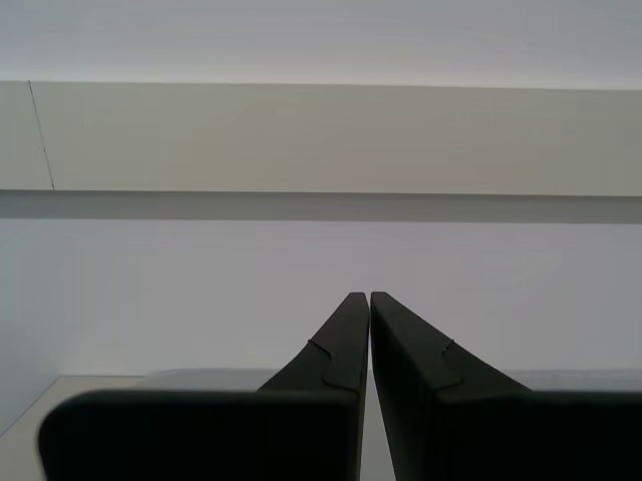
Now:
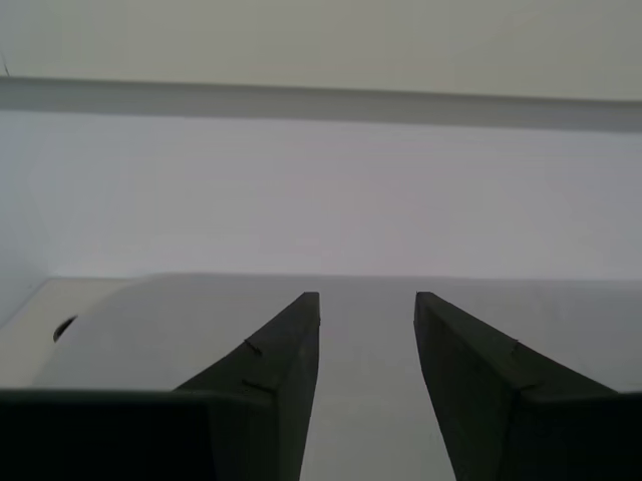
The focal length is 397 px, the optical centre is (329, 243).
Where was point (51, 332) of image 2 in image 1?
hidden
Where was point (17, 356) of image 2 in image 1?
[20, 460]
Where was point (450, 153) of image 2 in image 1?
[456, 247]
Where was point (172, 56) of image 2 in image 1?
[199, 168]
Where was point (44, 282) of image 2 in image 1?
[58, 378]
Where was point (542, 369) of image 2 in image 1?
on the gripper
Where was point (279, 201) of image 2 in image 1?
[293, 295]
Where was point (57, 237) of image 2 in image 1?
[77, 333]
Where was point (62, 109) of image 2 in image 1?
[98, 214]
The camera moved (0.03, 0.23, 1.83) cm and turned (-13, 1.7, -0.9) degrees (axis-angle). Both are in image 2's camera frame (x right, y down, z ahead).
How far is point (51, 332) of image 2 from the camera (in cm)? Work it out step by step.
Same point in image 1: hidden, so can't triangulate
Depth by eye ~ 50.7 cm
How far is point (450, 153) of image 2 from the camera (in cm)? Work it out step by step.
Same point in image 1: (456, 247)
Lens distortion: small
Without the rotation = (456, 247) rotated by (13, -1.7, 0.9) degrees = (447, 158)
Disparity in y = 158 - 153 = 5 px, too small to triangulate
Depth by eye ~ 52.9 cm
